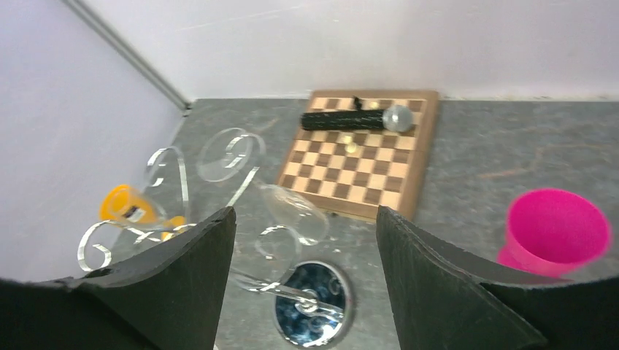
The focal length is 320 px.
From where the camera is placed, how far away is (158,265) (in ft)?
0.26

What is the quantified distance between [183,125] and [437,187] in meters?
0.74

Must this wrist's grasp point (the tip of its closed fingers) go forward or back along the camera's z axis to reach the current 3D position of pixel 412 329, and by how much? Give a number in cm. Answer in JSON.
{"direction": "back", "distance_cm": 5.1}

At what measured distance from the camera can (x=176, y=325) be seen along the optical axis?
0.271ft

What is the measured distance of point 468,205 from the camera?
52.1cm

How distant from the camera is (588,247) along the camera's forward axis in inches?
12.44

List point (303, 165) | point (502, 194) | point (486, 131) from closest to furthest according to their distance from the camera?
point (502, 194), point (486, 131), point (303, 165)

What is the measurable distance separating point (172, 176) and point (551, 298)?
90.6 cm

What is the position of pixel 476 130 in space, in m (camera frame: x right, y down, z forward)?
(0.310, -0.084, 0.578)

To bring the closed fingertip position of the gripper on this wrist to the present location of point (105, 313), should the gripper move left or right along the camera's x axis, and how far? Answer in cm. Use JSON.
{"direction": "left", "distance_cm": 3.4}

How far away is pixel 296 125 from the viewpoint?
76.6cm

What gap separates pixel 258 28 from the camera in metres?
0.66

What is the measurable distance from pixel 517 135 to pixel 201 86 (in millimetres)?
801

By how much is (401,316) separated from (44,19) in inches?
37.29

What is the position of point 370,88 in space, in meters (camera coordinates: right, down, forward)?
(0.141, -0.198, 0.709)

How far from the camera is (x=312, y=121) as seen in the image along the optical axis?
0.68 metres

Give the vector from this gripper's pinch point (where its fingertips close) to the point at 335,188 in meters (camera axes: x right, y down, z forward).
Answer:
(0.054, 0.007, 0.459)

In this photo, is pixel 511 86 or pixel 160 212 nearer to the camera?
pixel 511 86

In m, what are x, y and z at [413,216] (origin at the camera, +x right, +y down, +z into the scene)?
(0.183, 0.071, 0.547)

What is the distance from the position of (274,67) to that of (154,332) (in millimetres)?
741

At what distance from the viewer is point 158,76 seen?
932 mm

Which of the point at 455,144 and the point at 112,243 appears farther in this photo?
the point at 112,243

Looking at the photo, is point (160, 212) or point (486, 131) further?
point (160, 212)

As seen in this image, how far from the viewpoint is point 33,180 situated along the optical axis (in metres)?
0.71

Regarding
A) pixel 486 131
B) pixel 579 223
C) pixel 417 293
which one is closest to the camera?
pixel 417 293

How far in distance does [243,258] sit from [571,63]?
0.67 m

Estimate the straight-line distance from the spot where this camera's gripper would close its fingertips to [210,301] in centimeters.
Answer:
5.8
